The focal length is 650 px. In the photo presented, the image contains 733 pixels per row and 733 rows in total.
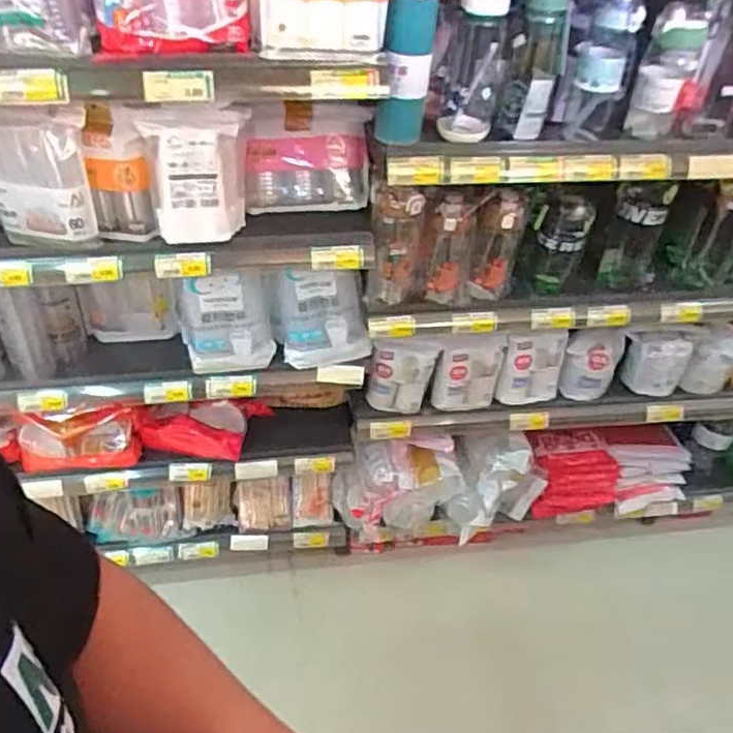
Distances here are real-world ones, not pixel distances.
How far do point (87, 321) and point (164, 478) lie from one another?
0.353m

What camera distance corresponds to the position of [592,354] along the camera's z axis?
4.423ft

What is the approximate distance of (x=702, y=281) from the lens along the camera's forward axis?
1.281 m

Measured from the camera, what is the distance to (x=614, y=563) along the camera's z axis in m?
1.811

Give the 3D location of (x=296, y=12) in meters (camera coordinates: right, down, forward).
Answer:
(-0.087, -0.430, 0.799)

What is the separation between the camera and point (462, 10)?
938 mm

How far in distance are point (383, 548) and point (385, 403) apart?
0.492 m

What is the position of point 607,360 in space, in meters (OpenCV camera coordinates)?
(0.495, -0.012, 1.369)

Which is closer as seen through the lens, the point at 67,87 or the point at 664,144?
the point at 67,87

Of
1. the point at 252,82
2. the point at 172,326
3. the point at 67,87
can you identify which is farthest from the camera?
the point at 172,326

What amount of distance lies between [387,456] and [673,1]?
3.063 ft

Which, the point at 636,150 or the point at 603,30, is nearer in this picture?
the point at 603,30

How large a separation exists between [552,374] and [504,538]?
1.940ft

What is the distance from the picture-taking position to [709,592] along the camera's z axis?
181.2 centimetres

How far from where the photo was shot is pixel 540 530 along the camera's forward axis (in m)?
1.743

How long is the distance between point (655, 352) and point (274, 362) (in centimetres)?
79.2

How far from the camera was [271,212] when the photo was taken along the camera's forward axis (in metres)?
1.077

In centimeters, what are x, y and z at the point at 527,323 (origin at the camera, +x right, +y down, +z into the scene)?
(29.6, -7.9, 121.9)

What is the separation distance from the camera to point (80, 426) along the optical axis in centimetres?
122.3

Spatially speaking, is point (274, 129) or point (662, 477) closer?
point (274, 129)

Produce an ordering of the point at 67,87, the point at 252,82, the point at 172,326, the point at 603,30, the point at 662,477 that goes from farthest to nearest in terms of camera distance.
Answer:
1. the point at 662,477
2. the point at 172,326
3. the point at 603,30
4. the point at 252,82
5. the point at 67,87

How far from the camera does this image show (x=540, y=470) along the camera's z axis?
157.9 centimetres

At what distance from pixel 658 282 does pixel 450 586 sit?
83.0 cm
